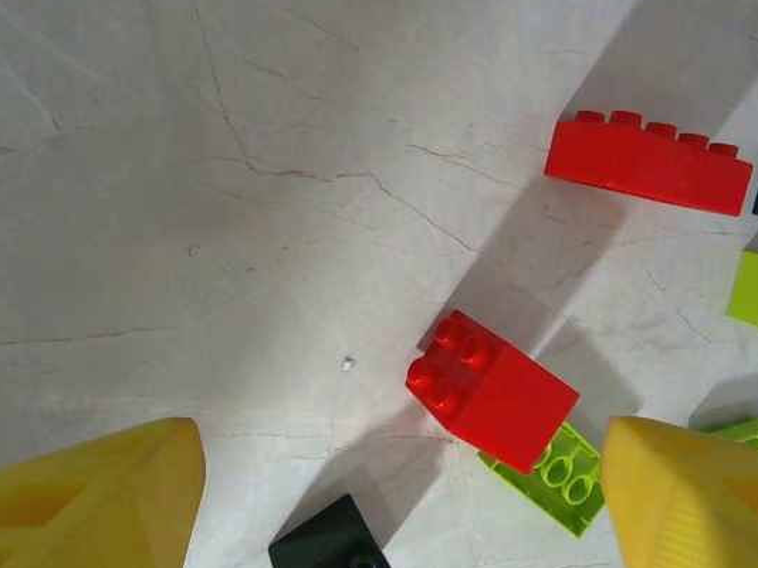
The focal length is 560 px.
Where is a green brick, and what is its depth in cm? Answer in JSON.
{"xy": [561, 484], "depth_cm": 21.3}
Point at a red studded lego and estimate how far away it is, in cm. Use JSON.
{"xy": [497, 399], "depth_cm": 16.6}
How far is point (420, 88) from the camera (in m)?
0.17
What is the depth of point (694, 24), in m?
0.21
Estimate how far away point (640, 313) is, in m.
0.23
